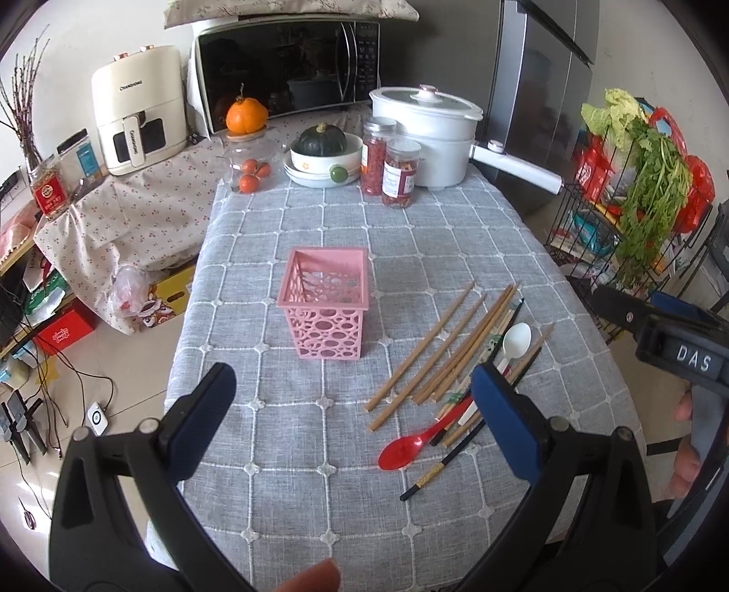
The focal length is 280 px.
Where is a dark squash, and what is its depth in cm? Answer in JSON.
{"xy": [320, 140], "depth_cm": 48.9}
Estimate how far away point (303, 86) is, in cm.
53.6
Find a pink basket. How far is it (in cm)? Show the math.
Pixel: (322, 294)
Edge pixels: (322, 247), (322, 358)
Span in the image = 358 − 247 = 111 px
True span ≈ 11.7 cm
Depth = focal length × true span ÷ span in the image = 280 × 11.7 ÷ 111 = 29.5 cm
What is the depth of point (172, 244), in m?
0.598
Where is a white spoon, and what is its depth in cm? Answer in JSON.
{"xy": [517, 340], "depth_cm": 30.5}
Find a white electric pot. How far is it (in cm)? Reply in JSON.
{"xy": [441, 122], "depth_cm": 41.9}
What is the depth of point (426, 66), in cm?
63.0
